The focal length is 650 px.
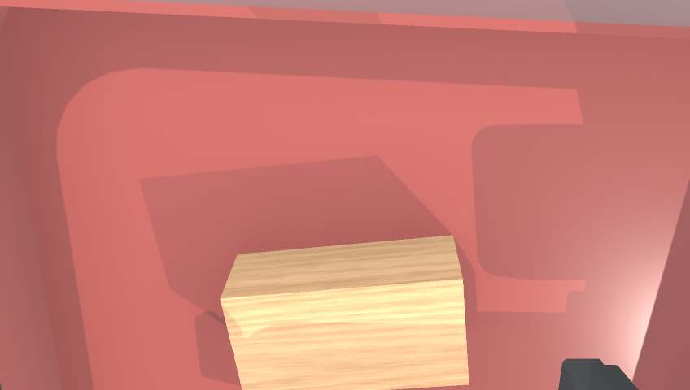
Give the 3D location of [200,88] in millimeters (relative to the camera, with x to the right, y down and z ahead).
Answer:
(-42, -31, 190)

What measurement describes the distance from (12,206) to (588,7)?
17.0cm

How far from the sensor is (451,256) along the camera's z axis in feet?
0.639

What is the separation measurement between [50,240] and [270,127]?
0.277ft

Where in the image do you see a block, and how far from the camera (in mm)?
(349, 317), 190 mm

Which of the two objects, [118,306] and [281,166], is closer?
[281,166]

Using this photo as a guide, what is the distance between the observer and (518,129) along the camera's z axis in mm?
191

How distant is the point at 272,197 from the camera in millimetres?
204

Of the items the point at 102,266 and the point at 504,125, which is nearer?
the point at 504,125

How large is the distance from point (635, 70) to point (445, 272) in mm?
78

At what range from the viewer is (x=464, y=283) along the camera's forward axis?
8.41 inches

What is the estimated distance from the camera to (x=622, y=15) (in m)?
0.124

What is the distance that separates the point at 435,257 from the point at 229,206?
6.6 cm

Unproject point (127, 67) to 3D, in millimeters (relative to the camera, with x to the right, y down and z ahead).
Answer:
(-63, -37, 188)

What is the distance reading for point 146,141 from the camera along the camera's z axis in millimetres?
198

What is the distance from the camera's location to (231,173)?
20.1 centimetres

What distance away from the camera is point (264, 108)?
0.629 feet
